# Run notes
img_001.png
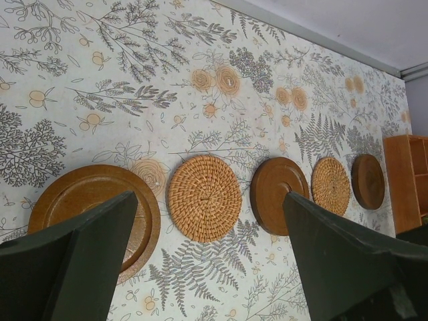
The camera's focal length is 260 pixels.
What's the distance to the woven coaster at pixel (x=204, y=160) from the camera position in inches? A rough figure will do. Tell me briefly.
Its depth is about 12 inches.
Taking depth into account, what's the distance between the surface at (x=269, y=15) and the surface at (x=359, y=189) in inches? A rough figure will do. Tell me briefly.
Around 14 inches, point to point.
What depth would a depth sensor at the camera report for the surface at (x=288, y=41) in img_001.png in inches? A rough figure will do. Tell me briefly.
About 17 inches.
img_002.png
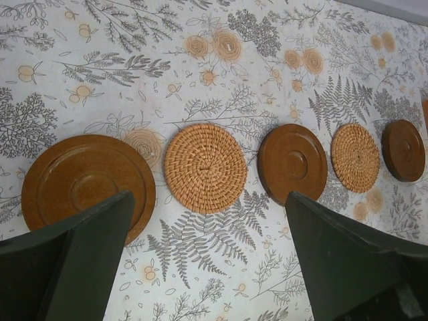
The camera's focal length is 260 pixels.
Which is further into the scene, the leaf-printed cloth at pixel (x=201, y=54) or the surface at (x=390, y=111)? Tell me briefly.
That would be the surface at (x=390, y=111).
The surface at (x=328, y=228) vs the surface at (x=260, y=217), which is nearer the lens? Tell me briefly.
The surface at (x=328, y=228), it seems.
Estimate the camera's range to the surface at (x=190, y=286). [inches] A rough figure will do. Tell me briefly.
I'd say 11 inches.
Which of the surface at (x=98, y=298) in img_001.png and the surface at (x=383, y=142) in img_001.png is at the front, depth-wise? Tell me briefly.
The surface at (x=98, y=298) in img_001.png, I think.
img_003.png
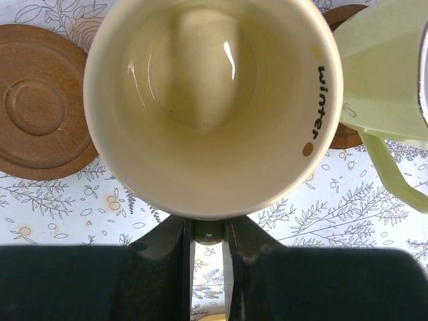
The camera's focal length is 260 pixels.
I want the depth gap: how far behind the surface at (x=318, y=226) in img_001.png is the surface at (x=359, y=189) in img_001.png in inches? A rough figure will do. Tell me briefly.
About 15 inches further away.
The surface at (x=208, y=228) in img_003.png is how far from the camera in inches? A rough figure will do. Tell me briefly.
Maybe 5 inches.
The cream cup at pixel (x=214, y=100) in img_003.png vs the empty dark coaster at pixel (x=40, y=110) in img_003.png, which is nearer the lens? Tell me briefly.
The cream cup is nearer the lens.
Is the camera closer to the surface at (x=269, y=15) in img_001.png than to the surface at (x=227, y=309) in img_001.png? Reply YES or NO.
NO
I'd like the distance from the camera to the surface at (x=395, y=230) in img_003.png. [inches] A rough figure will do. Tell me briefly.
10 inches from the camera.
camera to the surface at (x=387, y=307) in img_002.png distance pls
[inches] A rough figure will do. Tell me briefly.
It's roughly 3 inches from the lens.
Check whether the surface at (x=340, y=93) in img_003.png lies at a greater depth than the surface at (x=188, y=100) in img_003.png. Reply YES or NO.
NO
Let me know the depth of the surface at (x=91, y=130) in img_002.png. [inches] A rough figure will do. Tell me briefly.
It's about 10 inches away.
